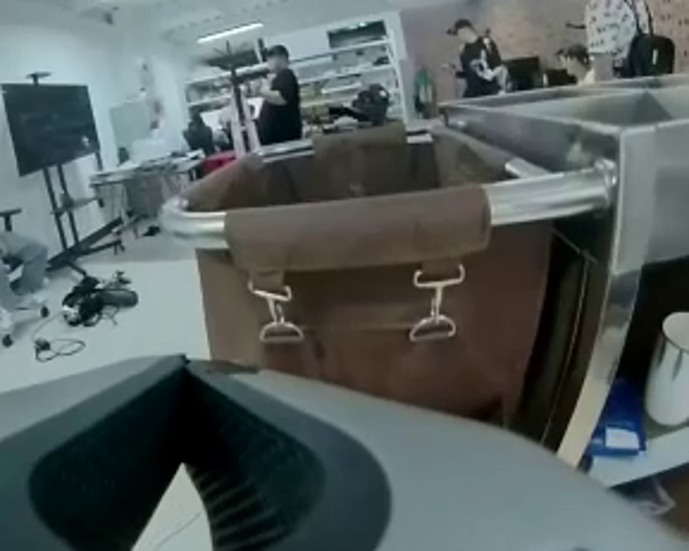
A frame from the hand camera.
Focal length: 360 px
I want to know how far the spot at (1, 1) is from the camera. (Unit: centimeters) approximately 154 centimeters
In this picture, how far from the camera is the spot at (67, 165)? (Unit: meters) approximately 2.71 meters
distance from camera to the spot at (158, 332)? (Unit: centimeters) approximately 211 centimeters
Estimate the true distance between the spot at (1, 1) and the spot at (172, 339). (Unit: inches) approximately 137 inches
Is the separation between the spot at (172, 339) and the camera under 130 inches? yes
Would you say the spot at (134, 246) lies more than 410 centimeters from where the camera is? no
